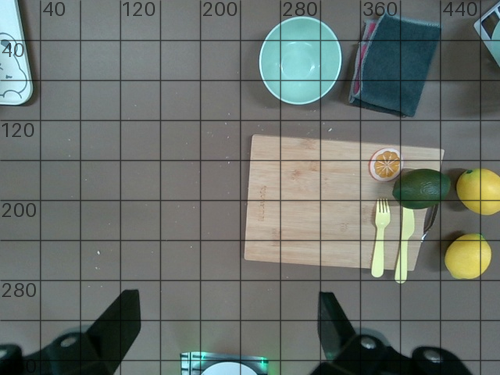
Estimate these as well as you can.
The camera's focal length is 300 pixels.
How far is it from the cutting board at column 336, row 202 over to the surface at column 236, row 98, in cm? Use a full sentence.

A straight line from the cutting board at column 336, row 202 to the surface at column 236, row 98 would be 25.0 centimeters long.

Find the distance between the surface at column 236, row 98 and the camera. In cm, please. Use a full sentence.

The camera's distance to the surface at column 236, row 98 comes out to 50.7 centimeters.

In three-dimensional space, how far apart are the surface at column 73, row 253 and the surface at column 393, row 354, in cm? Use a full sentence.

Measured in 3D, the distance from the surface at column 73, row 253 to the surface at column 393, row 354 is 64.8 centimeters.

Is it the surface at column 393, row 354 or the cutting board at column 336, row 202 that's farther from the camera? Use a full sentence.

Ranking the surface at column 393, row 354 and the cutting board at column 336, row 202 by depth, the farther comes out as the cutting board at column 336, row 202.

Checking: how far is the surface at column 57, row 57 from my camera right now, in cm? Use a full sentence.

The depth of the surface at column 57, row 57 is 49.6 centimeters.

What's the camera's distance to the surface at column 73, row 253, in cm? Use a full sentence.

From where the picture was taken, the surface at column 73, row 253 is about 60.2 centimeters away.

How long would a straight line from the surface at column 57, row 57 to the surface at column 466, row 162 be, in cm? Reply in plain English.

Straight-line distance, the surface at column 57, row 57 to the surface at column 466, row 162: 72.1 centimeters.

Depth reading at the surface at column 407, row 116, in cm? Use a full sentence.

The surface at column 407, row 116 is at a depth of 49.4 centimeters.

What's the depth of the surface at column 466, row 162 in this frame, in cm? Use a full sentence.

Looking through the camera, the surface at column 466, row 162 is about 52.7 centimeters away.

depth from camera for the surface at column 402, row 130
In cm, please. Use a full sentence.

Seen from the camera, the surface at column 402, row 130 lies at a depth of 51.4 centimeters.

